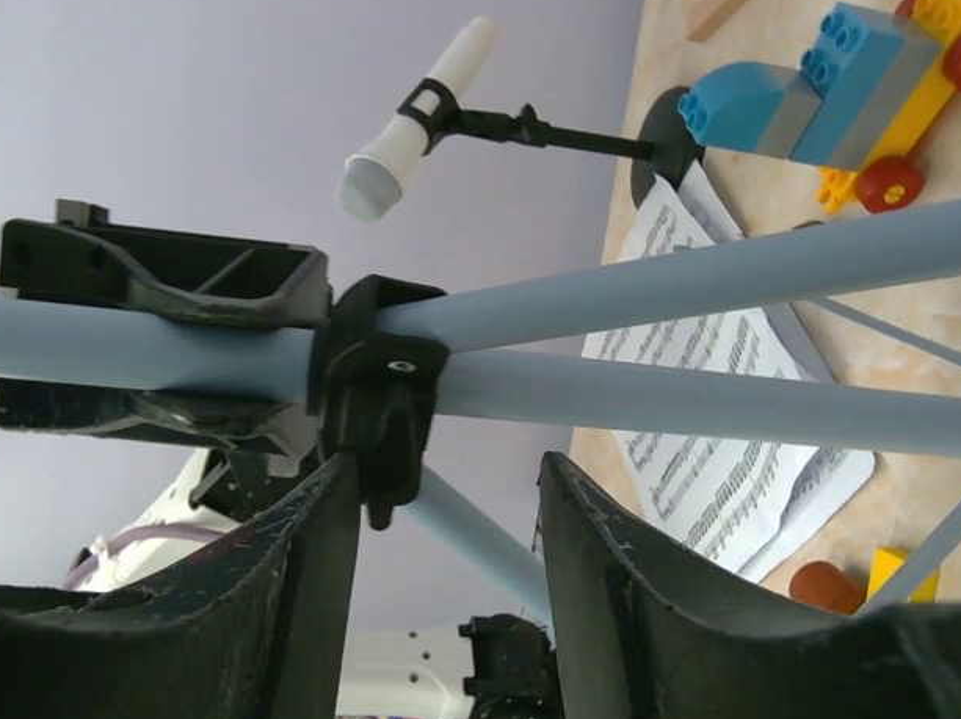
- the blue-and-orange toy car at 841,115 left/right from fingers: 0.177 meters right
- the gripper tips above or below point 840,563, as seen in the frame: above
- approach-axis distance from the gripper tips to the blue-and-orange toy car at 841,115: 0.210 meters
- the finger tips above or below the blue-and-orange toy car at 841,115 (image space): below
